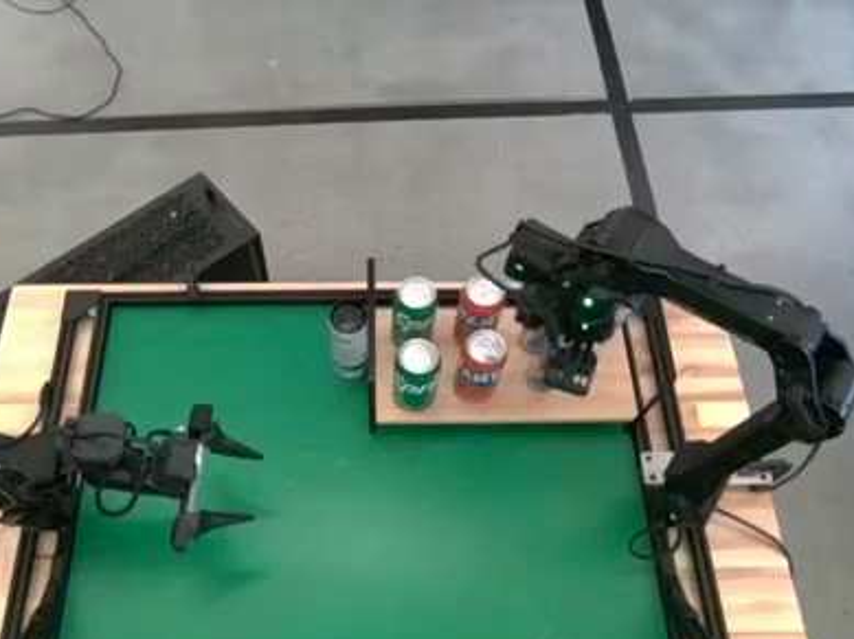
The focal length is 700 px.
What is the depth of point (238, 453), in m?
0.92
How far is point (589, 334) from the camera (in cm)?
82.9
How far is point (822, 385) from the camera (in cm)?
67.3
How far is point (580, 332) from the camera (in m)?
0.83
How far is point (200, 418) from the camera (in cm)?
89.4
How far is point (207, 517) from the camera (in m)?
0.85
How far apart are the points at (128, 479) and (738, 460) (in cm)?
73.0
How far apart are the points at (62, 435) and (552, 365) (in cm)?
60.6
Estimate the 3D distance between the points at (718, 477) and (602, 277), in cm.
35.0
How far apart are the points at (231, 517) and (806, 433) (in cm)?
63.5
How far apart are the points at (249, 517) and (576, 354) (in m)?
0.45
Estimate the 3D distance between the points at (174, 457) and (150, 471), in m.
0.06
